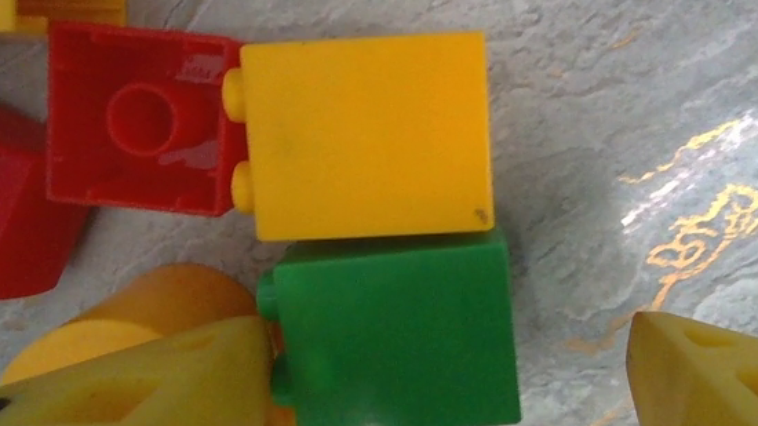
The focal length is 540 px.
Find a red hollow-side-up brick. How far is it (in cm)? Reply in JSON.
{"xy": [137, 120], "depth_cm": 9.7}
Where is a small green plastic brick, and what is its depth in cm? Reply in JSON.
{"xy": [390, 334], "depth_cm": 8.8}
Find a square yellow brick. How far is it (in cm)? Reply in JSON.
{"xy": [370, 134], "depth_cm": 8.5}
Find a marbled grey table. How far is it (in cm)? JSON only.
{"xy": [655, 17], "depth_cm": 11.3}
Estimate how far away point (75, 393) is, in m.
0.067
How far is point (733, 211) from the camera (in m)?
0.118
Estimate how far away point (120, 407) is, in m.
0.072
